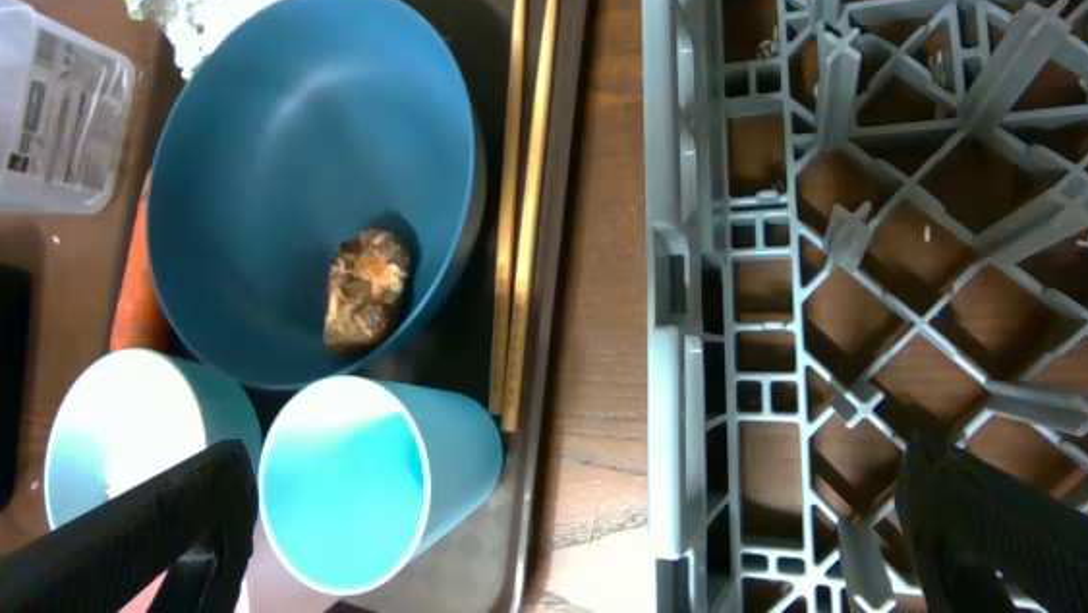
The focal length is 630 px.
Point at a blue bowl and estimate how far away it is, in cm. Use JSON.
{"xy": [321, 145], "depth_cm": 36.3}
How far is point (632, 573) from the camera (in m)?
0.276
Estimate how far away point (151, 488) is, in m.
0.074
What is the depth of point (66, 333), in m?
0.423
